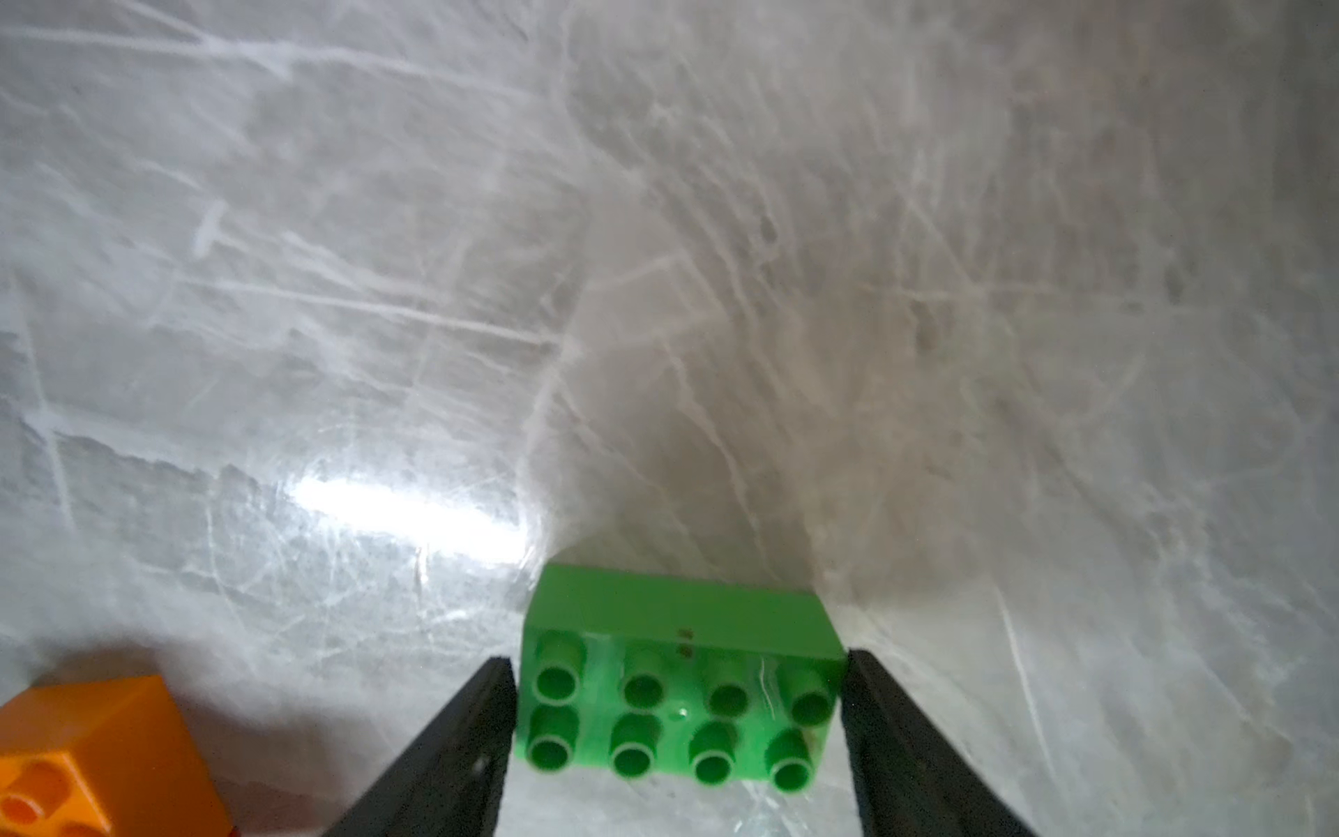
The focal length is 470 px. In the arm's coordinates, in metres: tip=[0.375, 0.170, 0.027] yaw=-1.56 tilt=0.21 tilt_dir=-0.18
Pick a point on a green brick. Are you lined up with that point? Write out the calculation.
Green brick: pixel (681, 695)
Spot straight below the gripper: (669, 684)
Offset right in the picture ~ 0.002 m
Offset up in the picture ~ 0.001 m
Picture right, in the arm's axes = (cos(yaw), sin(yaw)) = (cos(-1.56), sin(-1.56)) = (0.011, -1.000)
Picture up, in the arm's axes = (-sin(yaw), cos(yaw)) = (1.000, 0.011)
Move = offset right * picture right + offset up * picture up = 0.002 * (0.011, -1.000) + 0.001 * (1.000, 0.011) = (0.001, -0.002) m
Target = tip + move = (0.375, 0.170) + (0.001, -0.002) = (0.376, 0.168) m
Distance to move = sqrt(0.001**2 + (-0.002)**2) = 0.002 m
Lined up (within 0.02 m)? 0.002 < 0.02, so yes
